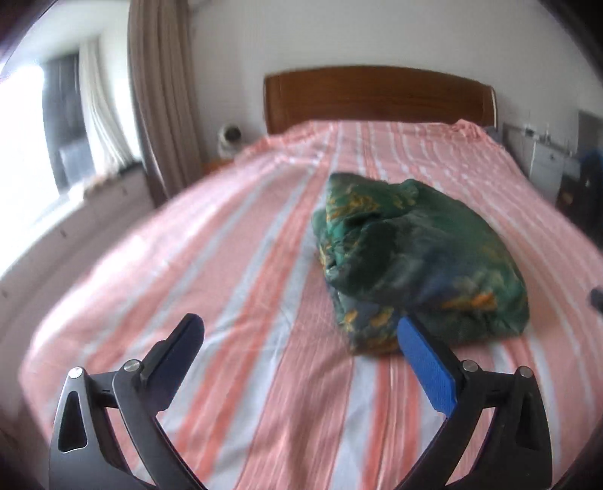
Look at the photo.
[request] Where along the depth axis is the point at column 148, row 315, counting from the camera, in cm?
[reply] 32.0 cm
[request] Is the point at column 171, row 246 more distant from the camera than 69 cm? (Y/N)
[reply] N
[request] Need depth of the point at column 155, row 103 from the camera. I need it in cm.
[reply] 134.5 cm
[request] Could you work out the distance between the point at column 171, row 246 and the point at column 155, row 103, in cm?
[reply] 169.4 cm
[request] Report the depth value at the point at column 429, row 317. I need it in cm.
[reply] 20.9 cm
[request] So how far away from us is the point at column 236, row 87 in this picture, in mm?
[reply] 1670 mm
